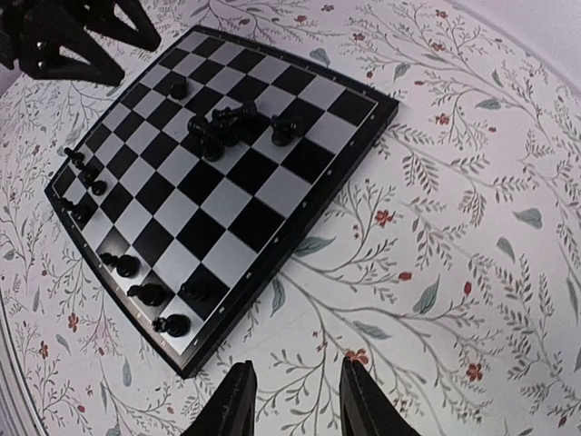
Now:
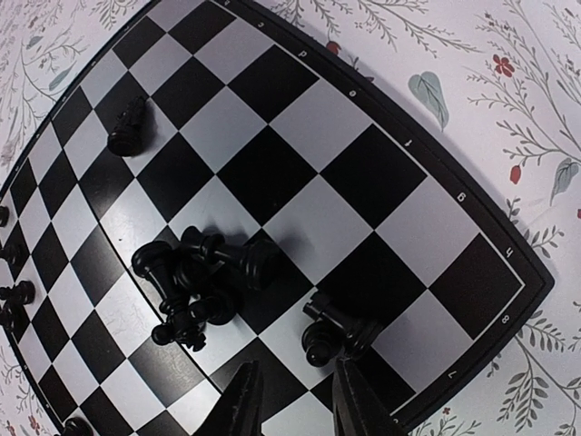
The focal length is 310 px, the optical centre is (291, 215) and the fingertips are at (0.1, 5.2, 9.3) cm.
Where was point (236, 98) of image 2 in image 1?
[230, 69]
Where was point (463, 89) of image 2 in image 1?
[337, 50]
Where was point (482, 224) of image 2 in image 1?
[349, 87]
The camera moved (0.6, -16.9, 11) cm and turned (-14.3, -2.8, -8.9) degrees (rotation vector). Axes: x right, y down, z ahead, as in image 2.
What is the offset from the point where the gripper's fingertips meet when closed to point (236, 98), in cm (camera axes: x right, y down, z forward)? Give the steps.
Match in image 1: (230, 69)
Lens distortion: too large to triangulate
Estimated depth ≈ 13.5 cm
Right of the camera ≈ -2.6 cm
Down from the camera ≈ -5.4 cm
From the fingertips = (right, down, depth) - fingertips = (-2.6, -5.4, 13.5) - (0.1, 5.2, 9.3) = (-2.7, -10.6, 4.2) cm
Between the fingers? no
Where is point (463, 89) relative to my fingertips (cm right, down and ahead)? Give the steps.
Match in image 1: (337, 50)
Lens distortion: too large to triangulate
Estimated depth ≈ 13.4 cm
Right of the camera ≈ 8.8 cm
Down from the camera ≈ -6.5 cm
From the fingertips = (right, down, depth) - fingertips = (8.8, -6.5, 13.4) - (0.1, 5.2, 9.3) = (8.7, -11.7, 4.1) cm
Between the fingers? no
